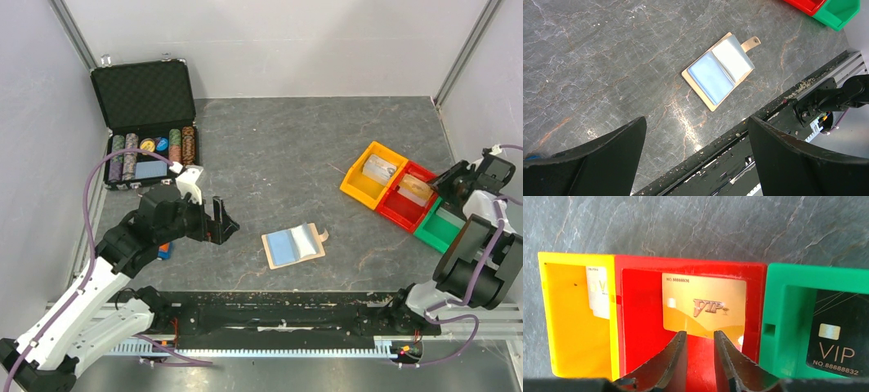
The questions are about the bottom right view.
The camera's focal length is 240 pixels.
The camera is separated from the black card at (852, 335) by 13.6 centimetres.
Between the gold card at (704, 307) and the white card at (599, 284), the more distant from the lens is the white card.
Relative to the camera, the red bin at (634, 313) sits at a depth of 20.2 centimetres.
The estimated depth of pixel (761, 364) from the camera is 13.4 centimetres.
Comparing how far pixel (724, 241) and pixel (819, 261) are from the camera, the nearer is pixel (819, 261).
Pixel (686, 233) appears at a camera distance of 24.5 centimetres.
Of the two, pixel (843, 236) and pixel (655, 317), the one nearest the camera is pixel (843, 236).
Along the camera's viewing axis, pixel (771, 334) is 12.9 centimetres out.
